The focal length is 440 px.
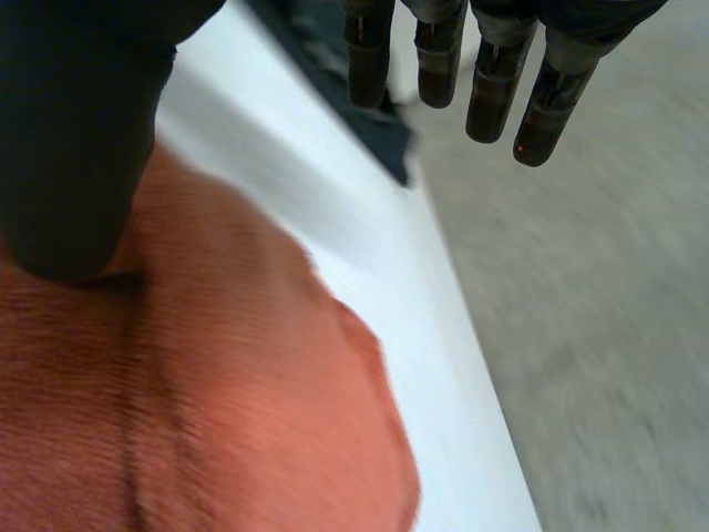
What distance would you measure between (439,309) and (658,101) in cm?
46.1

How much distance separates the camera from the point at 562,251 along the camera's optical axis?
25.82 inches

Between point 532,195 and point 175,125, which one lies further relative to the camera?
point 532,195

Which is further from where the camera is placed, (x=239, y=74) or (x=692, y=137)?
(x=692, y=137)

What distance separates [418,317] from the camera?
19.55 inches

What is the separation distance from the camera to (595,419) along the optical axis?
0.56m

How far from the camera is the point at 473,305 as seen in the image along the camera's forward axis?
2.325ft

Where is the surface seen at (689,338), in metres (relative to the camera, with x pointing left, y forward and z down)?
(-0.420, 0.535, 0.094)

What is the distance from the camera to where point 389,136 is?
0.64 meters

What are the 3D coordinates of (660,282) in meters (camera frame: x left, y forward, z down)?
(-0.410, 0.571, 0.026)

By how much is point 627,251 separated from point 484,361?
0.26 metres

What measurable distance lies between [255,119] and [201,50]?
68 millimetres

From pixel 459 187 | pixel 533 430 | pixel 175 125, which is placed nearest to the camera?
pixel 175 125

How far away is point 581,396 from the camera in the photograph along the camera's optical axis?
0.58m

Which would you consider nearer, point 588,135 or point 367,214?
point 367,214

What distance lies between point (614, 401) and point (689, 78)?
0.48 m

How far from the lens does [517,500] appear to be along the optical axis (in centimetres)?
52.3

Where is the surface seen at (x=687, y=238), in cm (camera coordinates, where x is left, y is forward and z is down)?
(-44.4, 56.9, -3.1)

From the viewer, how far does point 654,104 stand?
0.65m

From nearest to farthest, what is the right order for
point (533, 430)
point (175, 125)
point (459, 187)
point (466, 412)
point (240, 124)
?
point (175, 125), point (240, 124), point (466, 412), point (533, 430), point (459, 187)

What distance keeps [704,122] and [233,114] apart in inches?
25.21

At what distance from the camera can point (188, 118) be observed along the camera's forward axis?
306 mm

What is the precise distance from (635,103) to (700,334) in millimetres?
357
